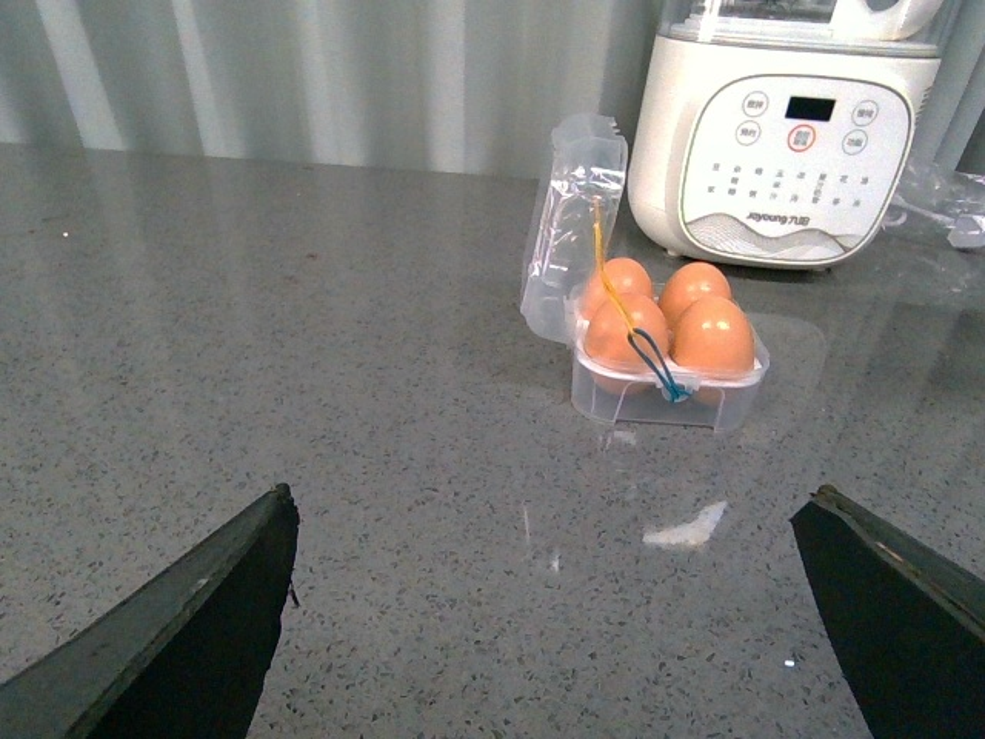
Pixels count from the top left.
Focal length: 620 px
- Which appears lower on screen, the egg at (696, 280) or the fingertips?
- The fingertips are lower in the camera image.
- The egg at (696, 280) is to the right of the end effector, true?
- yes
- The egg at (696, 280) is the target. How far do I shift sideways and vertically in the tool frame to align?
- To center the egg at (696, 280) on the tool axis, the gripper moves 106 millimetres right and 55 millimetres down.
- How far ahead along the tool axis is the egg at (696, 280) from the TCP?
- Ignoring sideways offset, the egg at (696, 280) is ahead of the fingertips along the tool axis by 248 millimetres.
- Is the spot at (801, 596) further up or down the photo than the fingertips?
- The spot at (801, 596) is further down in the photo.
